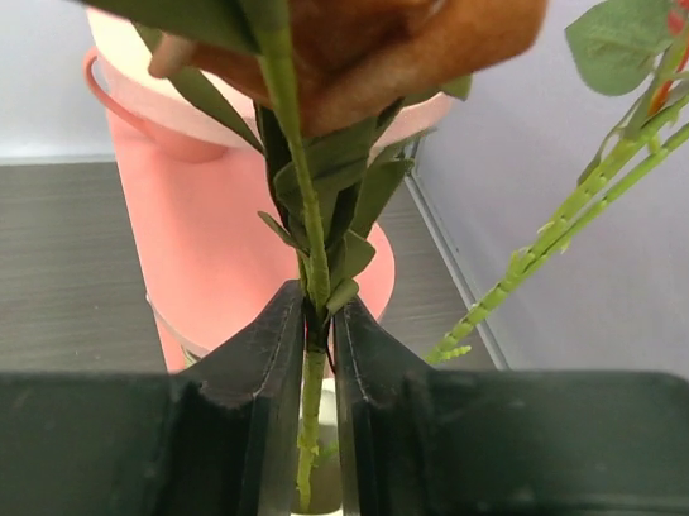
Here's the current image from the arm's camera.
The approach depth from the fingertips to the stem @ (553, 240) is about 2.4 cm.
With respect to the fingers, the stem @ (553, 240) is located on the right.
